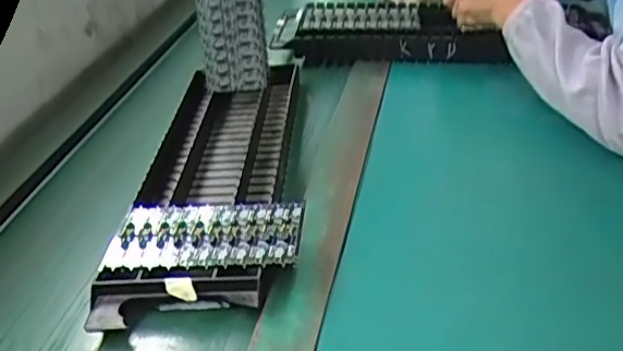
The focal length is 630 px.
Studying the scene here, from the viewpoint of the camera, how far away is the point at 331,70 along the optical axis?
2.681 ft

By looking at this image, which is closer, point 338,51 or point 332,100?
point 332,100

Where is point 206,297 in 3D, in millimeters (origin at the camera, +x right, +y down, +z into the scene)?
(-84, 97, 506)

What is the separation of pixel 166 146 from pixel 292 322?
0.882 feet

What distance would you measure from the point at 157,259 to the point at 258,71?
0.304 metres

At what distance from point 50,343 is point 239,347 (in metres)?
0.152

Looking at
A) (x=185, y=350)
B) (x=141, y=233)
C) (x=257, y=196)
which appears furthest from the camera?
(x=257, y=196)

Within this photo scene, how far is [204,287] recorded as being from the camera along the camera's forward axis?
503 mm

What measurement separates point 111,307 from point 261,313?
4.78 inches

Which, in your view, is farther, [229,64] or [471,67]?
[471,67]

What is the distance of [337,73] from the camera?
807 millimetres

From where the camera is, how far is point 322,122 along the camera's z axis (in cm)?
70.5

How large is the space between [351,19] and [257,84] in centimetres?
18.2

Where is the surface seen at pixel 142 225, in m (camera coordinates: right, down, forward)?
(-0.148, 0.043, 0.553)

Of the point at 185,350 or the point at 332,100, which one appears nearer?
the point at 185,350

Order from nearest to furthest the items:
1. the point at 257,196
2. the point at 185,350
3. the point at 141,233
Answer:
the point at 185,350
the point at 141,233
the point at 257,196

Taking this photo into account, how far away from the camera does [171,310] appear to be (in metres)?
0.516

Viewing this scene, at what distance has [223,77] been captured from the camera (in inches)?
29.52

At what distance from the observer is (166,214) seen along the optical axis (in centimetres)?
56.0

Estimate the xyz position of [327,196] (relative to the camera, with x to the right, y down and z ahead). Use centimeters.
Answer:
(1.5, 2.0, 59.3)

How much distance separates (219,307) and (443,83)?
482mm

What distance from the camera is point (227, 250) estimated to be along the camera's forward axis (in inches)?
20.37

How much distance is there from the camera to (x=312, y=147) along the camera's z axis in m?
0.679
